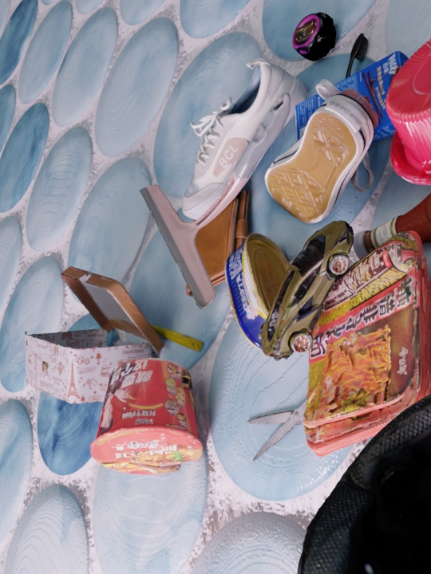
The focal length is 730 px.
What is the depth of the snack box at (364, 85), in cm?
86.0
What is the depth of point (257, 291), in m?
0.844
